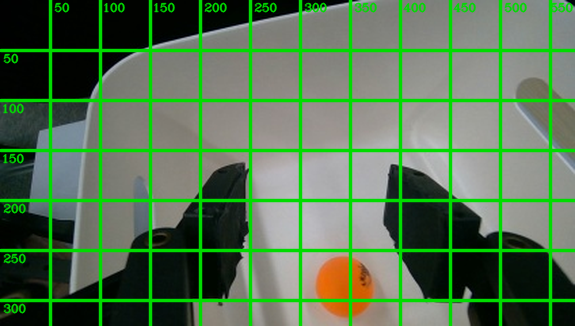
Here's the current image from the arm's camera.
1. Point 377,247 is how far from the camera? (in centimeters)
24.3 centimetres
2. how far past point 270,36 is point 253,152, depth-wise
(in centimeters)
9.2 centimetres
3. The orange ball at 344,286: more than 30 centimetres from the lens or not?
no
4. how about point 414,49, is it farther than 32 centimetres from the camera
no
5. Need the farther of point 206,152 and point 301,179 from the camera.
point 301,179
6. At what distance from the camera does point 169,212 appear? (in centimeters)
18.8 centimetres
